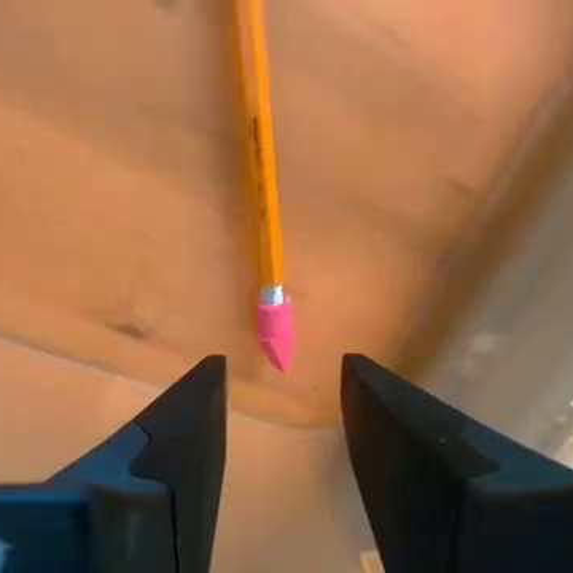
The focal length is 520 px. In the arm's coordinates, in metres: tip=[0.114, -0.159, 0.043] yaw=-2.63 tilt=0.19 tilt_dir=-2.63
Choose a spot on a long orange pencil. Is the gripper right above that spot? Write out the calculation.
Long orange pencil: pixel (276, 333)
Going straight down, the gripper lands at: (241, 280)
Error right in the picture ≈ 0.010 m
Error up in the picture ≈ -0.017 m
Picture right, in the arm's axes = (cos(yaw), sin(yaw)) = (cos(-2.63), sin(-2.63)) = (-0.872, -0.490)
Picture up, in the arm's axes = (-sin(yaw), cos(yaw)) = (0.490, -0.872)
Move = error right × picture right + error up × picture up = 0.010 × (-0.872, -0.490) + (-0.017) × (0.490, -0.872) = (-0.017, 0.010) m
Goal = tip + move = (0.114, -0.159) + (-0.017, 0.010) = (0.097, -0.149) m
Length of the move = √((-0.017)² + 0.010²) = 0.01972 m
Lined up (within 0.02 m)? 0.01972 < 0.02, so yes
